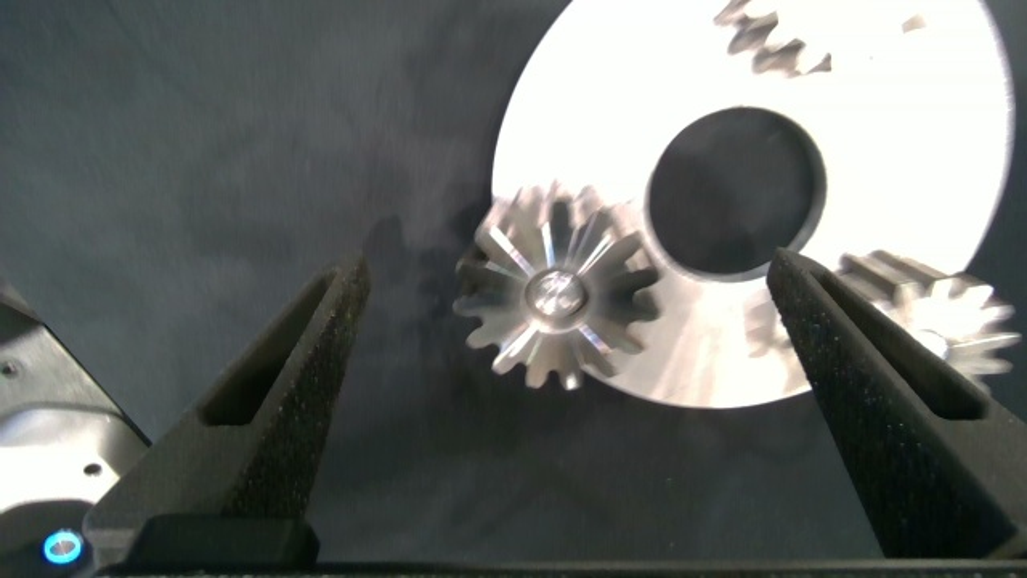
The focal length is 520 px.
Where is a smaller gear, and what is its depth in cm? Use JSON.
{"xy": [554, 273], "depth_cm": 11.6}
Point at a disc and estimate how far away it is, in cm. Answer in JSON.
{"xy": [904, 113], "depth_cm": 13.4}
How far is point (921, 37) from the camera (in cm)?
12.7
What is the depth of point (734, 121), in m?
0.142
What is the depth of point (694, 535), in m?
0.196
